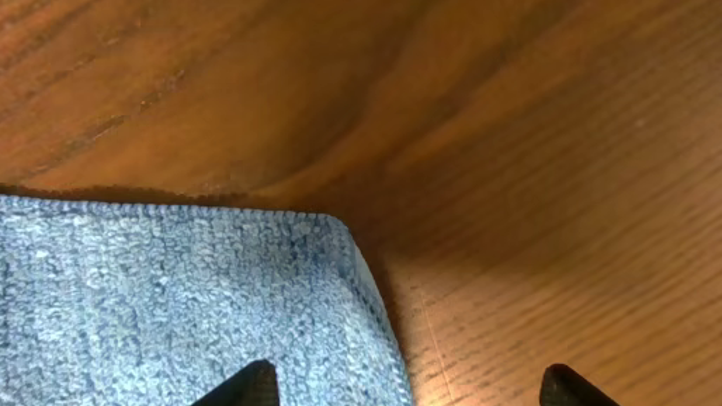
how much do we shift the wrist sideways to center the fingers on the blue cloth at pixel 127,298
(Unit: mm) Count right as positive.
-77

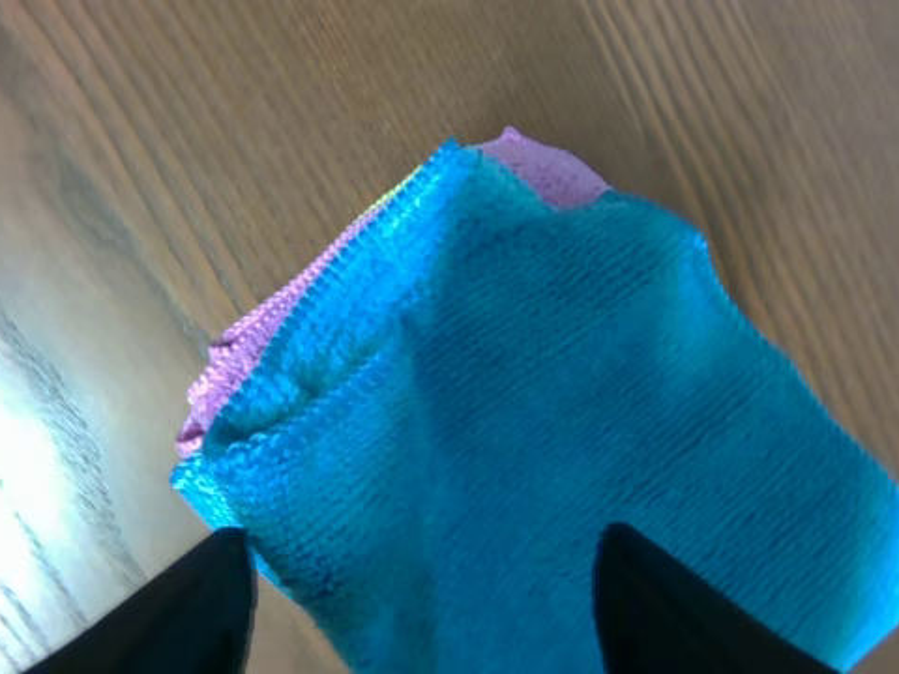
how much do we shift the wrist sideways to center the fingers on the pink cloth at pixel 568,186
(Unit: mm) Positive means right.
57

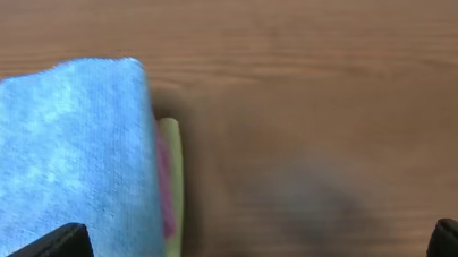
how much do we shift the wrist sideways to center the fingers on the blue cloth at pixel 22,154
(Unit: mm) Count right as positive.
-119

